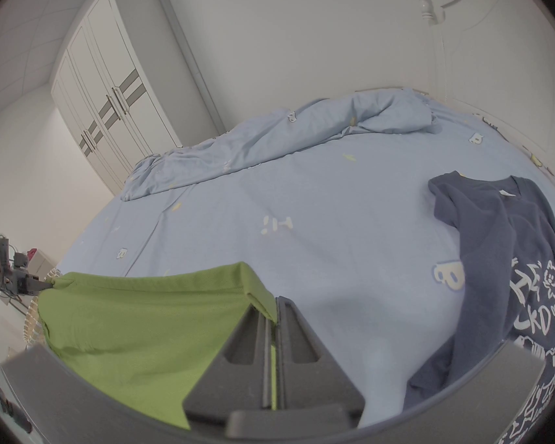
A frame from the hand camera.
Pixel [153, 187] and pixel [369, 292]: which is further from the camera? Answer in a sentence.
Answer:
That's pixel [153, 187].
